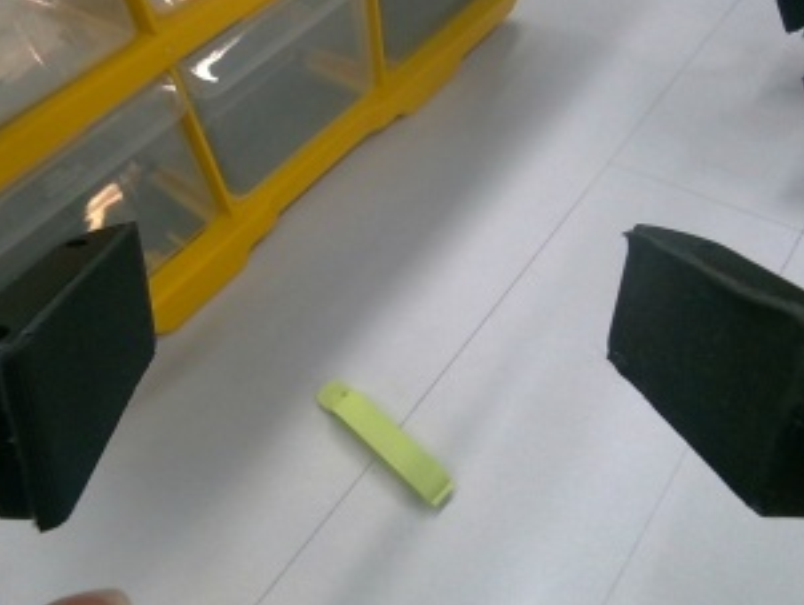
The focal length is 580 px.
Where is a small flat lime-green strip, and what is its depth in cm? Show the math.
Pixel: (387, 443)
Edge pixels: (328, 385), (449, 498)
Size in pixels = √((449 − 328)² + (498 − 385)²) = 166 px
Physical size ≈ 6.8 cm
Distance = focal length × physical size / size in pixels = 580 × 6.8 / 166 = 23.8 cm
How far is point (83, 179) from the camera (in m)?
0.21
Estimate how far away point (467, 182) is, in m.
0.31
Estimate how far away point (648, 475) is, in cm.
21.3
